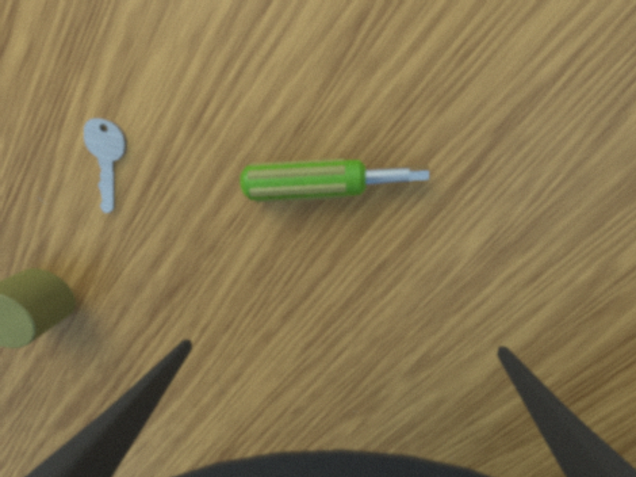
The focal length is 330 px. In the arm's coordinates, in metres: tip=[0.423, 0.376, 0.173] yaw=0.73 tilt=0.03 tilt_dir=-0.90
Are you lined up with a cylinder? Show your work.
Cylinder: at (31, 305)
Spot straight below the gripper: (346, 259)
Error right in the picture ≈ -0.169 m
Error up in the picture ≈ -0.021 m
Picture right, in the arm's axes = (cos(yaw), sin(yaw)) = (cos(0.73), sin(0.73)) = (0.745, 0.667)
Picture up, in the arm's axes = (-sin(yaw), cos(yaw)) = (-0.667, 0.745)
Move = error right · picture right + error up · picture up = -0.169 · (0.745, 0.667) + (-0.021) · (-0.667, 0.745) = (-0.112, -0.128) m
New position = tip + move = (0.423, 0.376) + (-0.112, -0.128) = (0.311, 0.248) m
Length of the move = √((-0.112)² + (-0.128)²) = 0.170 m
Lined up (within 0.02 m)? 0.170 ≥ 0.02, so no
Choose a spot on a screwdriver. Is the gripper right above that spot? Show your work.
Screwdriver: at (321, 179)
Spot straight below the gripper: (346, 259)
Error right in the picture ≈ -0.013 m
Error up in the picture ≈ 0.049 m
Picture right, in the arm's axes = (cos(yaw), sin(yaw)) = (cos(0.73), sin(0.73)) = (0.745, 0.667)
Picture up, in the arm's axes = (-sin(yaw), cos(yaw)) = (-0.667, 0.745)
Move = error right · picture right + error up · picture up = -0.013 · (0.745, 0.667) + 0.049 · (-0.667, 0.745) = (-0.042, 0.028) m
New position = tip + move = (0.423, 0.376) + (-0.042, 0.028) = (0.381, 0.404) m
Length of the move = √((-0.042)² + 0.028²) = 0.050 m
Lined up (within 0.02 m)? 0.050 ≥ 0.02, so no
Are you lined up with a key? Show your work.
Key: at (106, 155)
Spot straight below the gripper: (346, 259)
Error right in the picture ≈ -0.123 m
Error up in the picture ≈ 0.055 m
Picture right, in the arm's axes = (cos(yaw), sin(yaw)) = (cos(0.73), sin(0.73)) = (0.745, 0.667)
Picture up, in the arm's axes = (-sin(yaw), cos(yaw)) = (-0.667, 0.745)
Move = error right · picture right + error up · picture up = -0.123 · (0.745, 0.667) + 0.055 · (-0.667, 0.745) = (-0.128, -0.041) m
New position = tip + move = (0.423, 0.376) + (-0.128, -0.041) = (0.295, 0.335) m
Length of the move = √((-0.128)² + (-0.041)²) = 0.134 m
Lined up (within 0.02 m)? 0.134 ≥ 0.02, so no
